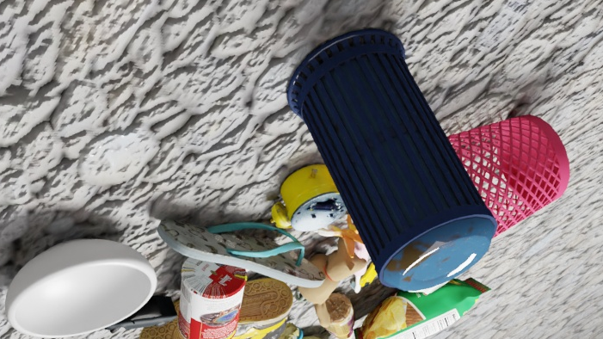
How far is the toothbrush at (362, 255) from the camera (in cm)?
128.5
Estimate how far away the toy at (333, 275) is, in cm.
120.0
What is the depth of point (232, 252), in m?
1.007
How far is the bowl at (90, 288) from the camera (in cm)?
95.2
